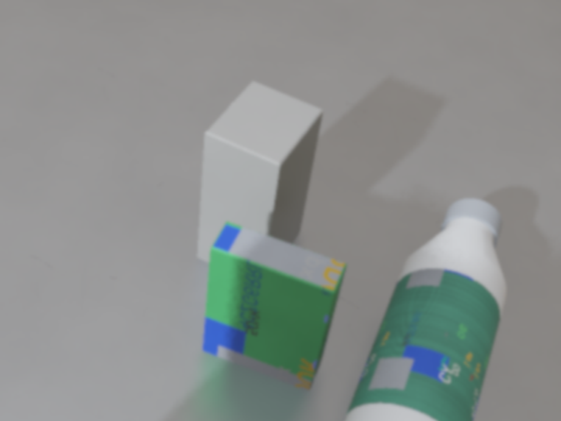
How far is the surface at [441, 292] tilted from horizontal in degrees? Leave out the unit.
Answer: 12
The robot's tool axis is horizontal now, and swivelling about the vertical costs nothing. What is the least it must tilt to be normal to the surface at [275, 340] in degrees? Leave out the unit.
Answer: 0
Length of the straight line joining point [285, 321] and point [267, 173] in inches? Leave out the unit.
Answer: 2.7
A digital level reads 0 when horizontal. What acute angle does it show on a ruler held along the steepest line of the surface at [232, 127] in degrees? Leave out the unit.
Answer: 0
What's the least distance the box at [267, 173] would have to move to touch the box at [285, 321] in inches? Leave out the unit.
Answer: 1.2
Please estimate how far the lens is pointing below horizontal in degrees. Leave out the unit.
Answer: 46
